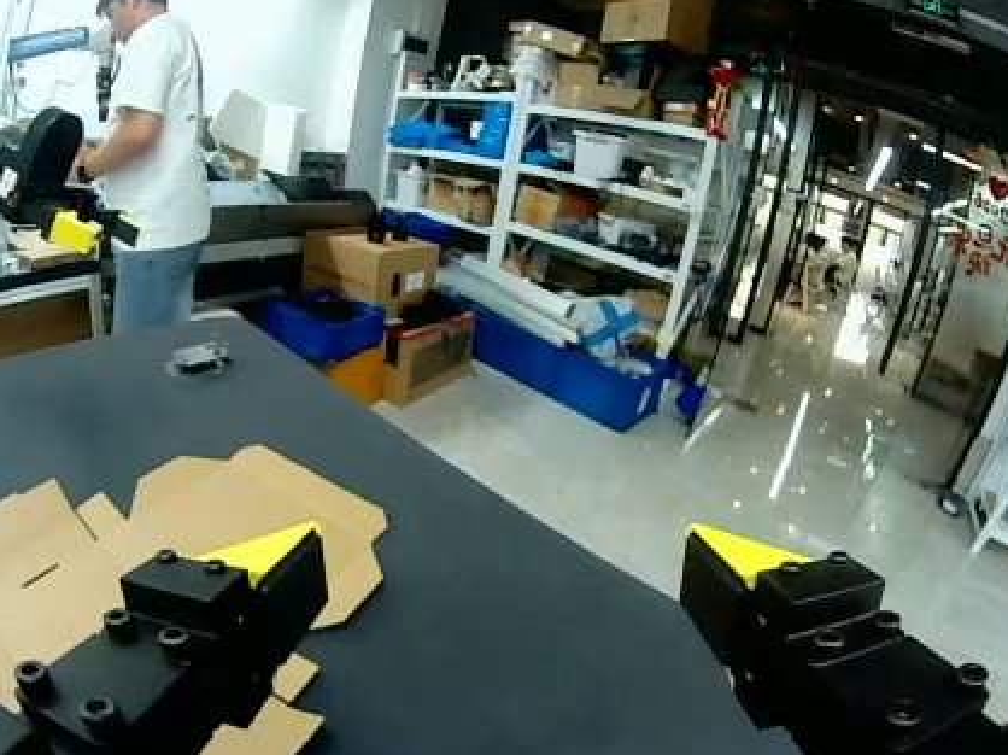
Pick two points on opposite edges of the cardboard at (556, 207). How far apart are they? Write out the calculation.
True size ≈ 47.8 cm
Endpoints: (517, 207), (599, 207)
Size in the image = 599 - 517 = 82 px
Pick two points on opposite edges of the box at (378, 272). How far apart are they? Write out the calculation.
True size ≈ 59.1 cm
Endpoints: (305, 260), (431, 282)
Size in the image = √((431 - 305)² + (282 - 260)²) = 128 px
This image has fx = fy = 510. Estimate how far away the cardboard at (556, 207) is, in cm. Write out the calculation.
Distance from the camera = focal length · true size / size in the image = 510 · 47.8 / 82 = 297.3 cm
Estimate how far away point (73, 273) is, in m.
1.02
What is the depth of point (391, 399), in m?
2.17
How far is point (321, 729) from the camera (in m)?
0.24
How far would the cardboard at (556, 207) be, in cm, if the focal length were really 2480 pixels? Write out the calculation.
Distance from the camera = focal length · true size / size in the image = 2480 · 47.8 / 82 = 1445.7 cm
